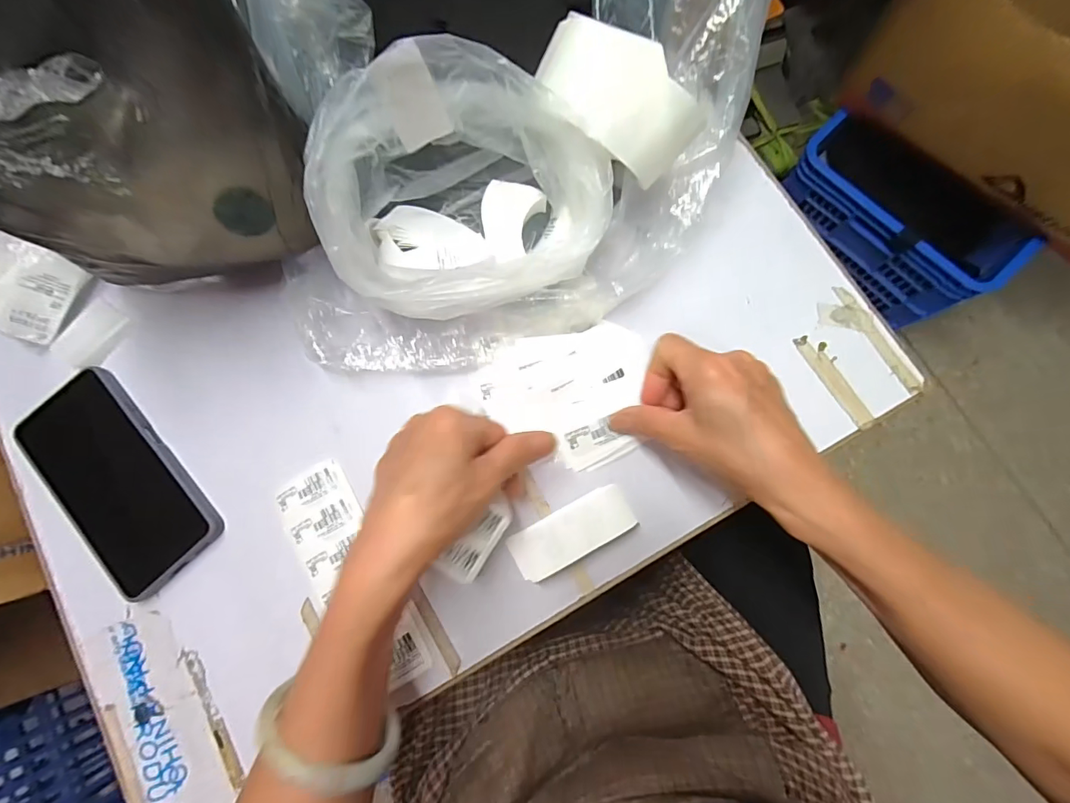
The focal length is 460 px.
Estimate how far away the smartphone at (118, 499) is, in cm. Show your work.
Opposite edges: (50, 396), (181, 570)
Actual span across the line of sight: about 15.8 cm
Apparent span = sqrt((181 - 50)^2 + (570 - 396)^2) = 218 px
Depth = focal length * actual span / apparent span = 460 * 15.8 / 218 = 33.3 cm
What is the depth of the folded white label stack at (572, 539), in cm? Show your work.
Opposite edges: (516, 565), (627, 501)
Actual span across the line of sight: about 8.7 cm
Apparent span = sqrt((627 - 516)^2 + (565 - 501)^2) = 128 px
Depth = focal length * actual span / apparent span = 460 * 8.7 / 128 = 31.3 cm
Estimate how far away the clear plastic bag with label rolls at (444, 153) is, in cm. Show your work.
Opposite edges: (305, 176), (613, 176)
Actual span across the line of sight: about 18.8 cm
Apparent span = 613 - 305 = 308 px
Depth = focal length * actual span / apparent span = 460 * 18.8 / 308 = 28.1 cm
